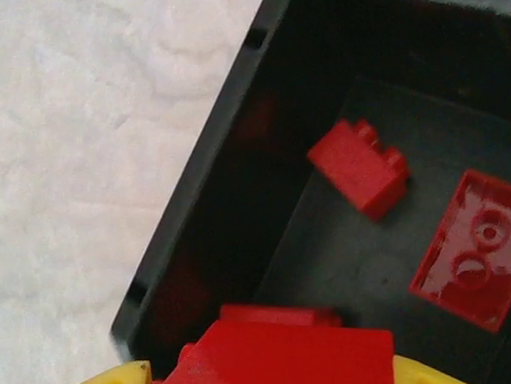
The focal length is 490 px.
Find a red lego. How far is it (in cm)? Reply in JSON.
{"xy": [369, 173], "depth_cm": 17.9}
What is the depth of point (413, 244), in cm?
19.9
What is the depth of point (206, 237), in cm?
16.8
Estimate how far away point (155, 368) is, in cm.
17.5
